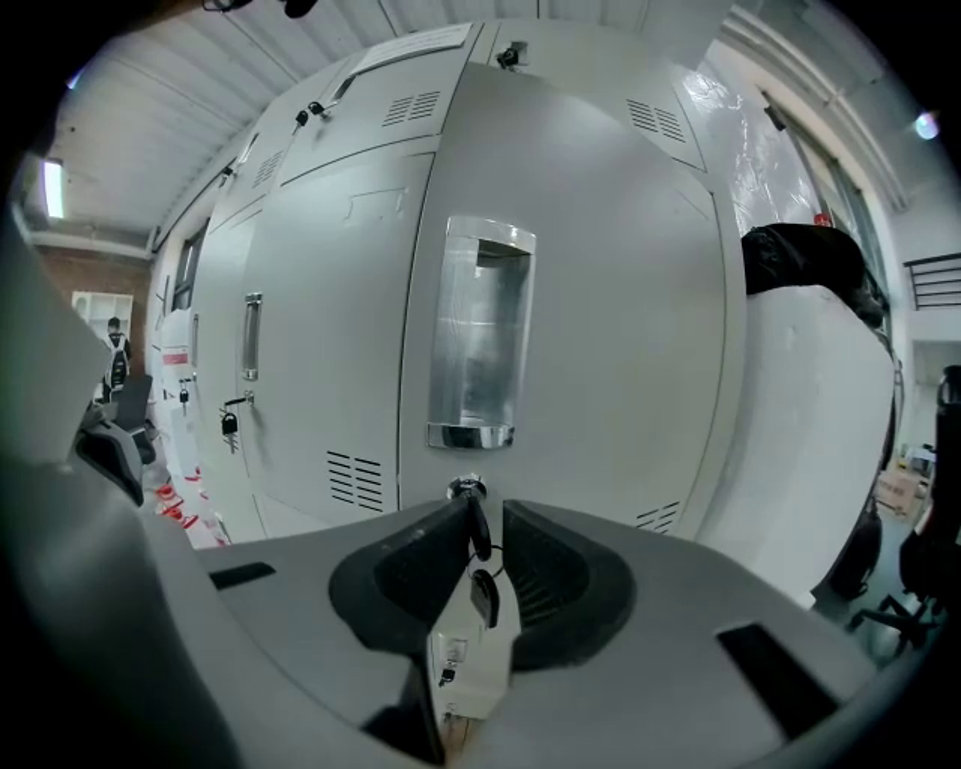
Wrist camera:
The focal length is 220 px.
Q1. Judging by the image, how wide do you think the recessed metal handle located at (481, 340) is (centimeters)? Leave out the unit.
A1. 7.7

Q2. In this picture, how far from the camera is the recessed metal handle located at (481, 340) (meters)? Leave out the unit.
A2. 0.181

